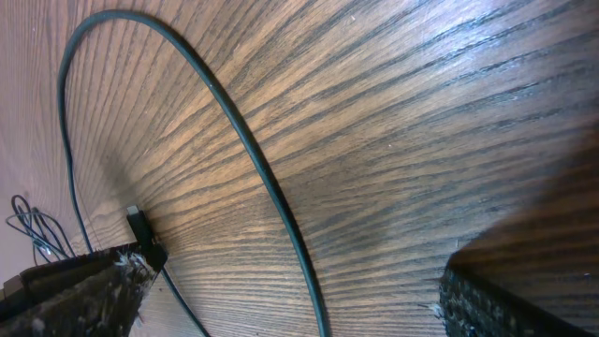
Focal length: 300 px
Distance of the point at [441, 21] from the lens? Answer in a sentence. Seen from the camera, the point at [441, 21] lies at a depth of 7.2 cm.
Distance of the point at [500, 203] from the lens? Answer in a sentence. Seen from the camera, the point at [500, 203] lies at a depth of 7.9 cm.
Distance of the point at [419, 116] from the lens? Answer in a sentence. Seen from the camera, the point at [419, 116] lies at a depth of 8.3 cm.
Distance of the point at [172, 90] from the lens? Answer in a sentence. Seen from the camera, the point at [172, 90] lies at a depth of 15.1 cm.
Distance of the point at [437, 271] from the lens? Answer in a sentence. Seen from the camera, the point at [437, 271] lies at a depth of 9.8 cm.
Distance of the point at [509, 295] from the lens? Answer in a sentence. Seen from the camera, the point at [509, 295] lies at a depth of 7.0 cm.
